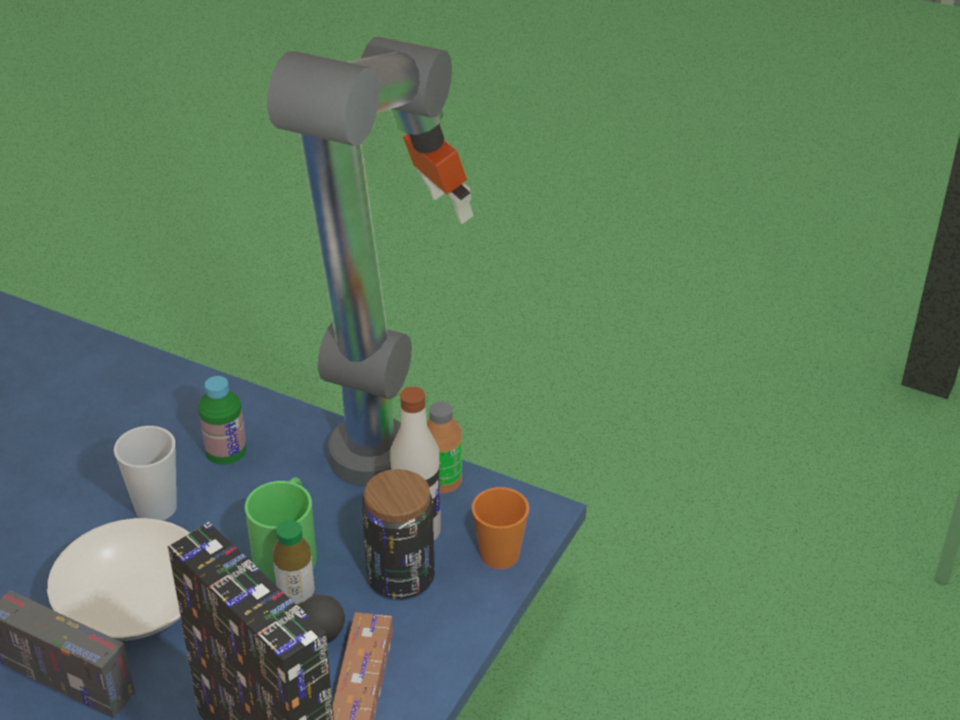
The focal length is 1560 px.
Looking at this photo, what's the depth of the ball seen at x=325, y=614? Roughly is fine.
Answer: 1.8 metres.
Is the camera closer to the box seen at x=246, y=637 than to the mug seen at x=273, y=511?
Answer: Yes.
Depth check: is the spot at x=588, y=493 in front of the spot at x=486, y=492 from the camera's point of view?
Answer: No.
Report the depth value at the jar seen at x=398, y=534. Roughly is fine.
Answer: 1.8 metres.
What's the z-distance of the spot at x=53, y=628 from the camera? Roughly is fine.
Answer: 1.8 metres.
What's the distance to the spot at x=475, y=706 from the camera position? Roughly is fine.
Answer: 2.7 metres.
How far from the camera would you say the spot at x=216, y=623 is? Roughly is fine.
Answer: 1.6 metres.
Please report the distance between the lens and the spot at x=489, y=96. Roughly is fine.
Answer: 4.3 metres.
